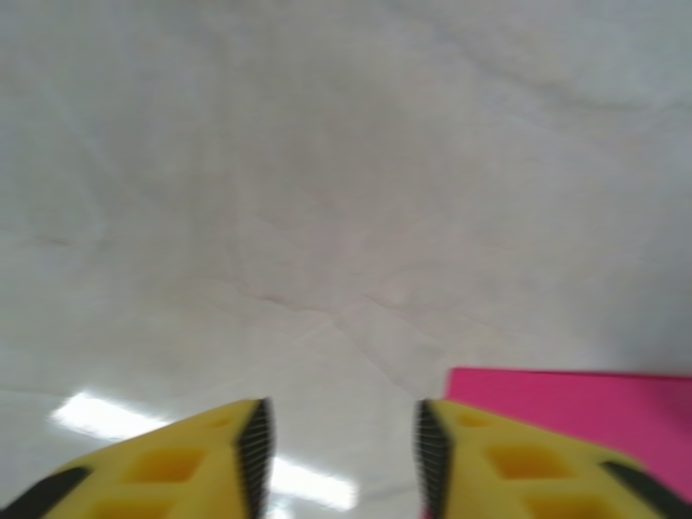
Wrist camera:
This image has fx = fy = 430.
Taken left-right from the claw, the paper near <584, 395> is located 125 millimetres to the right.
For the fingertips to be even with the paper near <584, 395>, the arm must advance 95 millimetres.
